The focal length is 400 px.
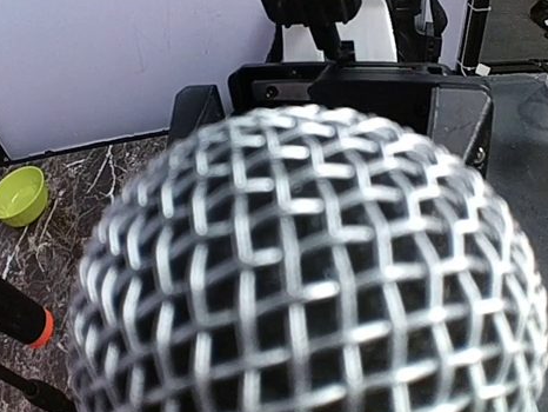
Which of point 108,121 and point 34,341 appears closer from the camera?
point 34,341

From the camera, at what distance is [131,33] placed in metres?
0.62

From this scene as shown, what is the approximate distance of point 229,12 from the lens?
612 mm

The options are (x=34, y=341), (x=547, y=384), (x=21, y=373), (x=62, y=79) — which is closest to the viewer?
(x=34, y=341)

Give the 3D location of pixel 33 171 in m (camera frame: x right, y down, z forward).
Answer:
(-0.411, -0.053, 0.605)

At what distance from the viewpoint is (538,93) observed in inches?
26.47

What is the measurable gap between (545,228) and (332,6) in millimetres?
518

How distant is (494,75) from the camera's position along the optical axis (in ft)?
2.35

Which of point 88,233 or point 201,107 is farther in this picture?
point 88,233

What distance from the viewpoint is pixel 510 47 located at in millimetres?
2212

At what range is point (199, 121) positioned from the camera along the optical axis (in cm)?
15.8

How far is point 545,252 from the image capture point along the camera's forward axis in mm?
459

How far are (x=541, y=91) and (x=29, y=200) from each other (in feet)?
3.27

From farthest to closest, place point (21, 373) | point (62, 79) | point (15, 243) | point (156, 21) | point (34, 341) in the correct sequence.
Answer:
point (62, 79)
point (156, 21)
point (15, 243)
point (21, 373)
point (34, 341)

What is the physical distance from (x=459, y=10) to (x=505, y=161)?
29.8cm

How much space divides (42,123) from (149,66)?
27.6 centimetres

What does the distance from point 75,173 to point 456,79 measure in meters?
0.67

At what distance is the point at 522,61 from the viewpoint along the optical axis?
2.481 feet

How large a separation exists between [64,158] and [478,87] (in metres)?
0.74

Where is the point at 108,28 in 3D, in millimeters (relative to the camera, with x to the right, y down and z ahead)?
(-286, -299, 606)

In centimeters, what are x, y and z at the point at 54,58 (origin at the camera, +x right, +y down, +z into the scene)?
(-40.5, -26.4, 63.1)

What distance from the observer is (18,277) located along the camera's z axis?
52.6 centimetres
